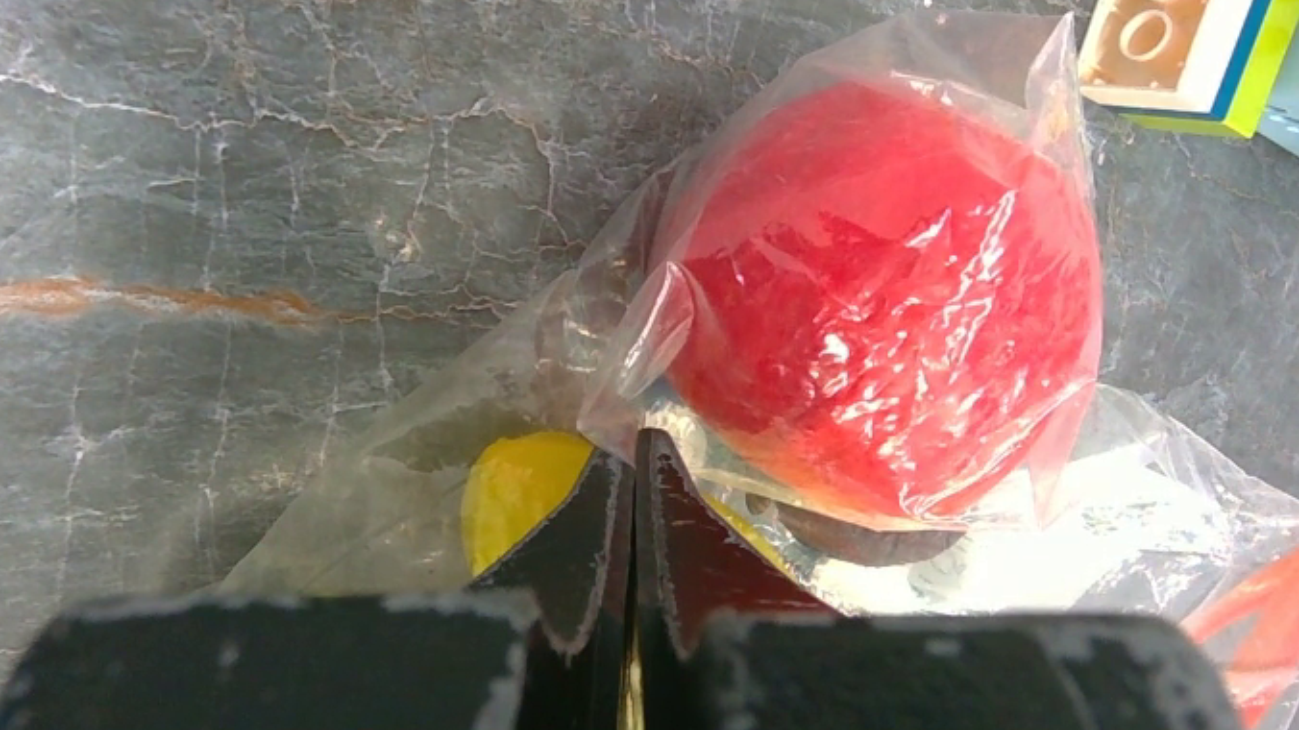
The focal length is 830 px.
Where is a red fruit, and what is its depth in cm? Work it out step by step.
Pixel: (875, 237)
Edge pixels: (864, 87), (899, 520)
Size in the image = √((899 - 864)² + (520 - 87)²) = 434 px
True size ≈ 6.9 cm
Distance from the camera = focal length × true size / size in the image = 830 × 6.9 / 434 = 13.2 cm
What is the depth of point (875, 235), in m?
0.121
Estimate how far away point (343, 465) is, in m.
0.158
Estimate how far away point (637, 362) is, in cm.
13.2
